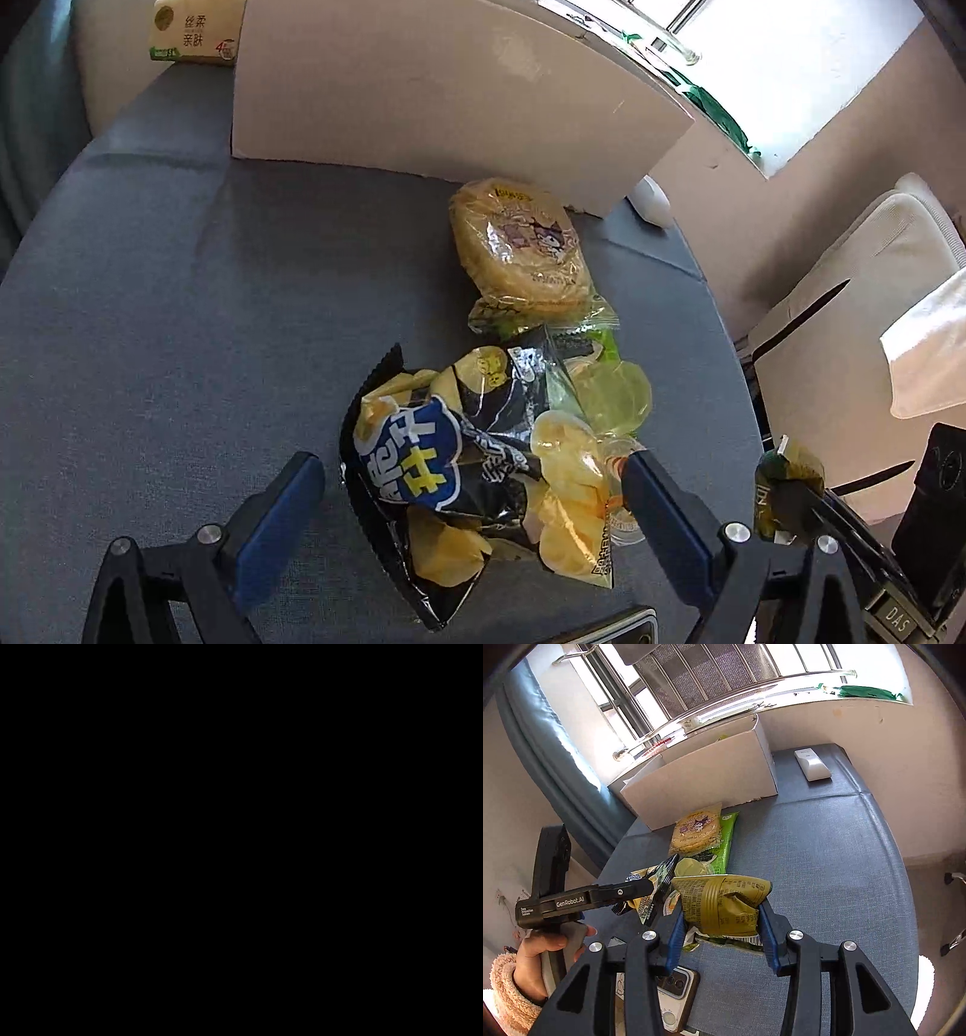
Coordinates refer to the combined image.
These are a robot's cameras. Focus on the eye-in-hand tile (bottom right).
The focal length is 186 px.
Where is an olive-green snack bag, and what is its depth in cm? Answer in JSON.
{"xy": [724, 903], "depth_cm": 9.4}
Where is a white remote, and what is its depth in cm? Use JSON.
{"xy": [812, 765], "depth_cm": 26.8}
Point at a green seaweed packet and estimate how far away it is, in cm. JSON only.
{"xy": [726, 837], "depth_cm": 25.2}
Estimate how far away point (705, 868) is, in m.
0.218
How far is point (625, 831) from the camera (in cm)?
74.7
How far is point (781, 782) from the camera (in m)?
0.313
